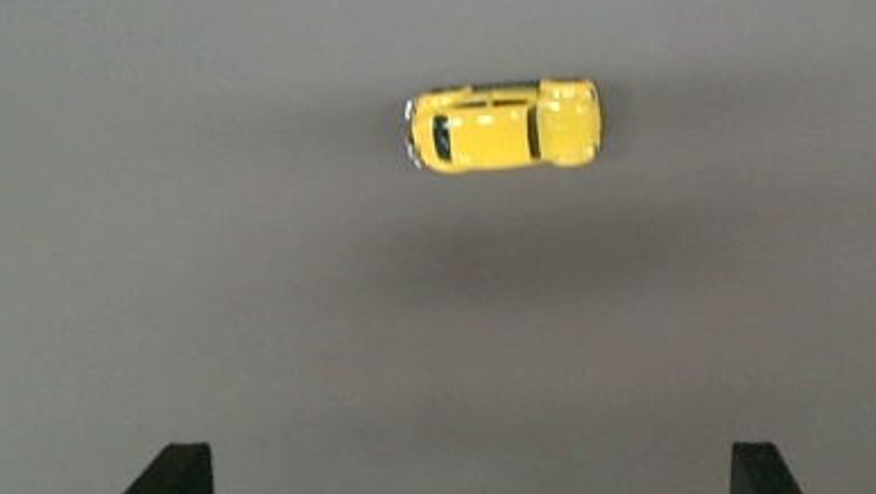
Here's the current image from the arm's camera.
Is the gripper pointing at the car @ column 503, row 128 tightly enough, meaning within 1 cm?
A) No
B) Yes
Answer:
A) No
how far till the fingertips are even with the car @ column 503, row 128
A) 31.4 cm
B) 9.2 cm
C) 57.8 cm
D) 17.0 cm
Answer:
A) 31.4 cm
